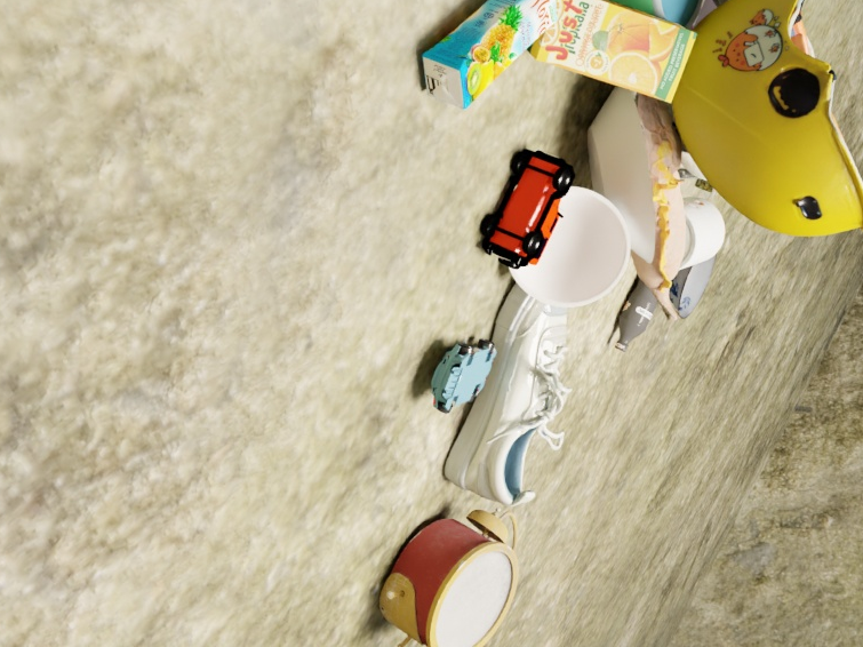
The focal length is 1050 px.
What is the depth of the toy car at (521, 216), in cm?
88.5
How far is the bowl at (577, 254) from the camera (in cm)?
94.3
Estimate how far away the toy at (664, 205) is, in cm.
105.4
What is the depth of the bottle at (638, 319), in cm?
129.9
